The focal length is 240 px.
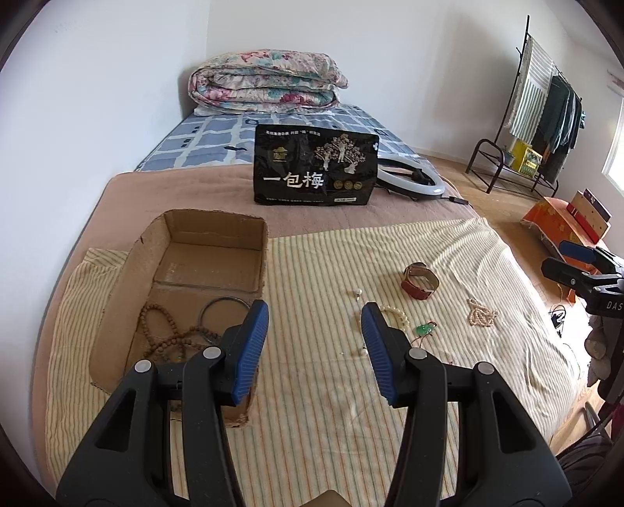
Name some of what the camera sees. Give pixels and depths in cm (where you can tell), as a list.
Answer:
- small pearl earring (357,291): 32.3 cm
- cream bead bracelet (398,316)
- clothes rack (538,117)
- dark bangle (222,308)
- pearl necklace (482,314)
- ring light (410,176)

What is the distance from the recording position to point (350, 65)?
124.0cm

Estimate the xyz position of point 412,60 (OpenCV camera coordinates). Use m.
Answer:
(0.706, -1.323, 1.219)

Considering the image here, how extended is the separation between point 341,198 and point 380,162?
1.037 ft

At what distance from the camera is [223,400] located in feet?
0.200

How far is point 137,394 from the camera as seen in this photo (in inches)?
1.89

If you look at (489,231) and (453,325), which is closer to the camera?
(453,325)

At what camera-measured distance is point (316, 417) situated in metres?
0.203

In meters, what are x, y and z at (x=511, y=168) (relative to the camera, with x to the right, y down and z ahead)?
(1.712, -0.673, 1.477)

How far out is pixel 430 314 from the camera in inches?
12.24

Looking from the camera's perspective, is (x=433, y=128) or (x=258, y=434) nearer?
(x=258, y=434)

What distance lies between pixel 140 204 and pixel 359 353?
48.2cm

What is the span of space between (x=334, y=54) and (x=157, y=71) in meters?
1.118

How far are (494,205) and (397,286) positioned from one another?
64.12 inches

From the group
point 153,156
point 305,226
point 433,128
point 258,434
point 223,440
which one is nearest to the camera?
point 223,440

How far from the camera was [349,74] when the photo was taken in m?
1.291

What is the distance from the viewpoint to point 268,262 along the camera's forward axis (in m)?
0.346

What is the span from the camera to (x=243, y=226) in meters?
0.324
